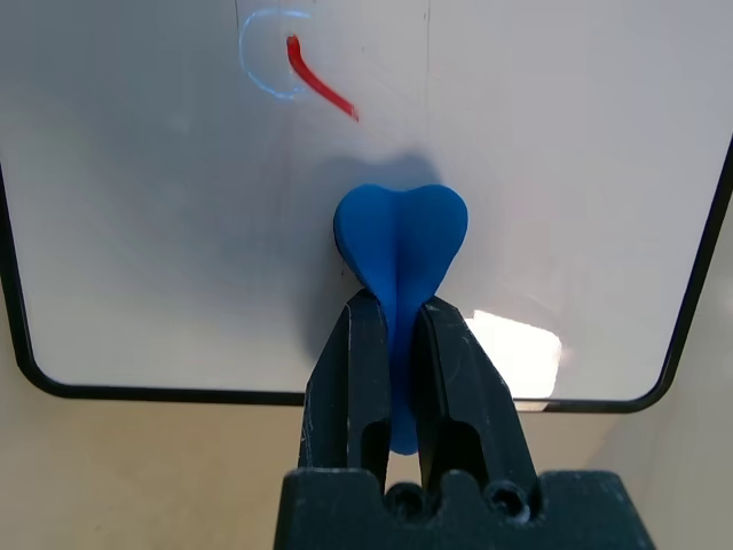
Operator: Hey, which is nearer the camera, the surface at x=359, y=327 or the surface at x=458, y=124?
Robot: The surface at x=359, y=327.
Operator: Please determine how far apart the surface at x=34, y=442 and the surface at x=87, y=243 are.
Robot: Approximately 0.070 m.
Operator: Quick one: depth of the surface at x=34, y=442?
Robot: Approximately 0.144 m.
